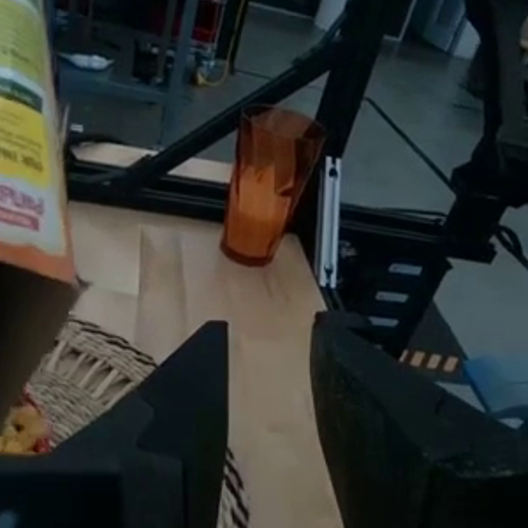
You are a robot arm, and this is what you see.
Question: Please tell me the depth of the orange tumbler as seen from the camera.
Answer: ~56.9 cm

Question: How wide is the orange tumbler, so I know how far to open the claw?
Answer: ~7.2 cm

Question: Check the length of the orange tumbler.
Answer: ~16.9 cm

